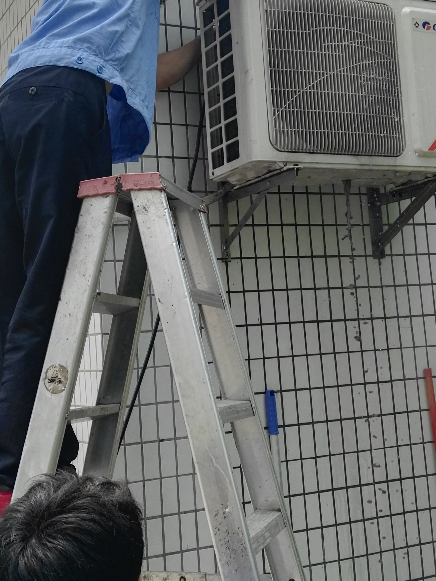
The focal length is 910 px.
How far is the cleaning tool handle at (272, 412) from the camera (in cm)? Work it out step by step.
Edges: (269, 389), (273, 435)
Physical span ≈ 13.7 cm
Span in pixels = √((273 - 269)² + (435 - 389)²) = 46 px
Distance from the camera = focal length × physical span / span in pixels = 910 × 13.7 / 46 = 271.0 cm
